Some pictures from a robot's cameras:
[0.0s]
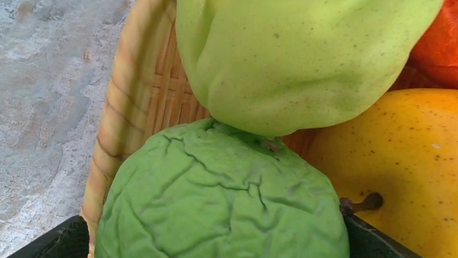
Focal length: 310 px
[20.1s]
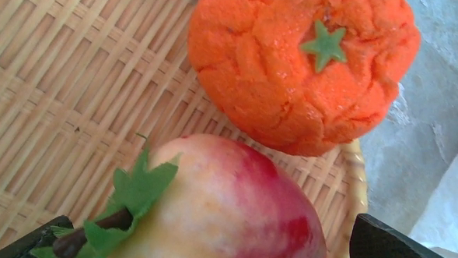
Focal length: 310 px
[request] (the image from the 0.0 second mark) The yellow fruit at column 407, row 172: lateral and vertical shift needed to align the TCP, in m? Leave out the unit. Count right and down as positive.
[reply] [0.052, -0.025]
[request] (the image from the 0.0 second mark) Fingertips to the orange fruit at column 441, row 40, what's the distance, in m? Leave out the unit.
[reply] 0.094
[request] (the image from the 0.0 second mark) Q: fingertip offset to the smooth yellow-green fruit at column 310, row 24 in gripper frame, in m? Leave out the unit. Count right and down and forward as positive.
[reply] [0.019, -0.063, -0.006]
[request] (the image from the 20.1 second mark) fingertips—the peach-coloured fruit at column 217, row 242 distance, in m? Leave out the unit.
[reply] 0.030
